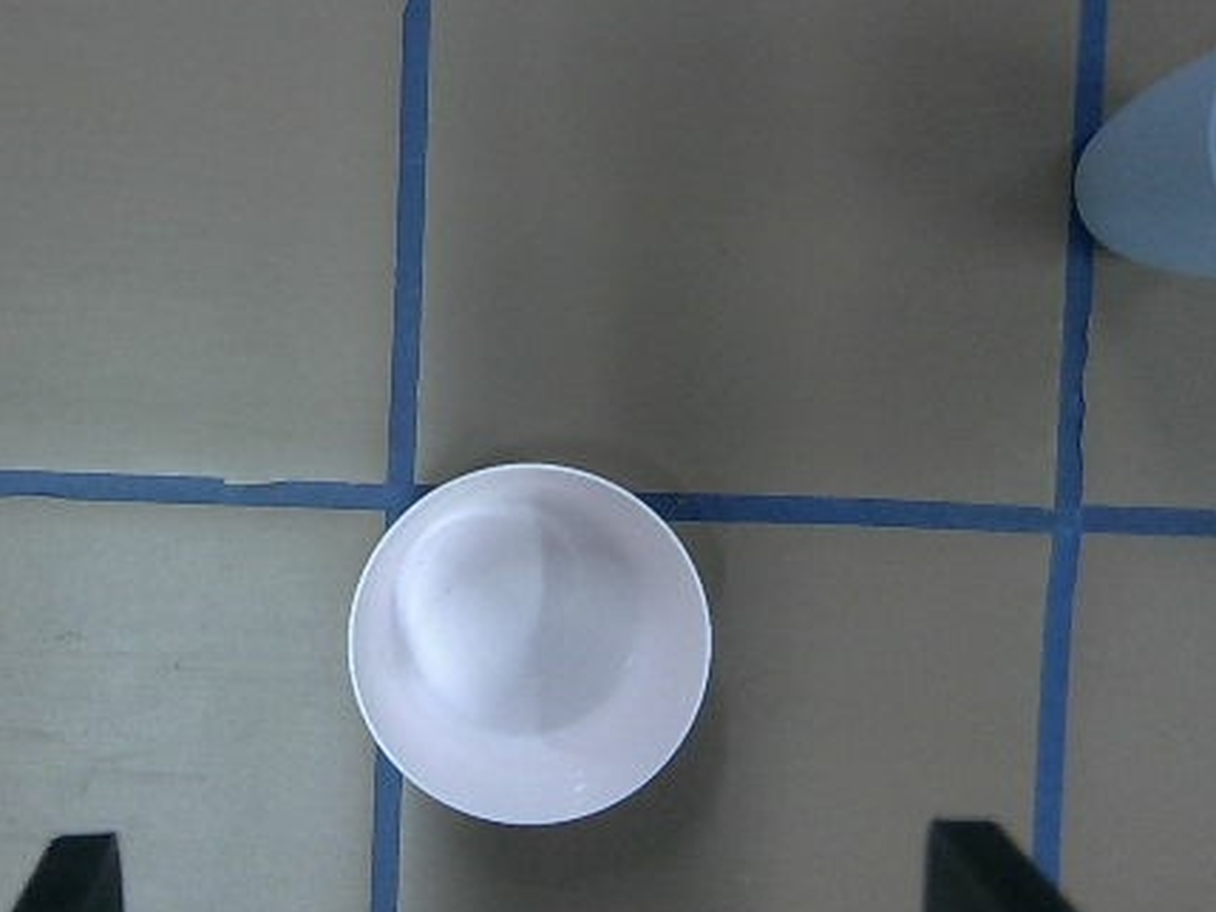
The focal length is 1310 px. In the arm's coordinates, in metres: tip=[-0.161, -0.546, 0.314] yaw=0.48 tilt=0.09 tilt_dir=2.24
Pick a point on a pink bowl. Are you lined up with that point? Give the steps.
Pink bowl: pixel (531, 641)
Spot straight below the gripper: (463, 531)
Error right in the picture ~ 0.024 m
Error up in the picture ~ -0.041 m
Picture right, in the arm's axes = (cos(yaw), sin(yaw)) = (cos(0.48), sin(0.48)) = (0.887, 0.462)
Picture up, in the arm's axes = (-sin(yaw), cos(yaw)) = (-0.462, 0.887)
Move = error right * picture right + error up * picture up = 0.024 * (0.887, 0.462) + (-0.041) * (-0.462, 0.887) = (0.040, -0.025) m
Target = tip + move = (-0.161, -0.546) + (0.040, -0.025) = (-0.121, -0.571) m
Distance to move = sqrt(0.040**2 + (-0.025)**2) = 0.047 m
Lined up (within 0.02 m)? 0.047 >= 0.02, so no
